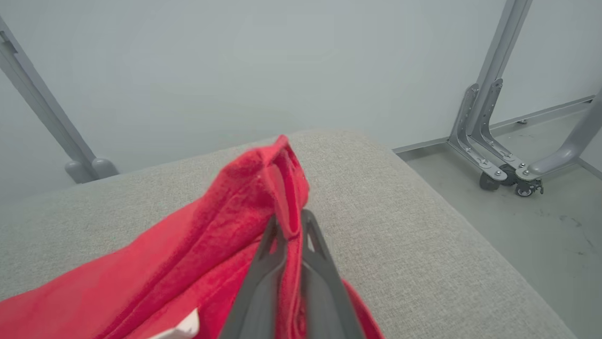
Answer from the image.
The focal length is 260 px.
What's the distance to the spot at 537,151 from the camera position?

87.4 cm

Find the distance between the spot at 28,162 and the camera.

54.6 cm

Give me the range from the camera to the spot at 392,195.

26.6 cm

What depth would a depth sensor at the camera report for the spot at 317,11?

55.1 cm

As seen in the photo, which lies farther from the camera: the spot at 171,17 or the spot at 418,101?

The spot at 418,101

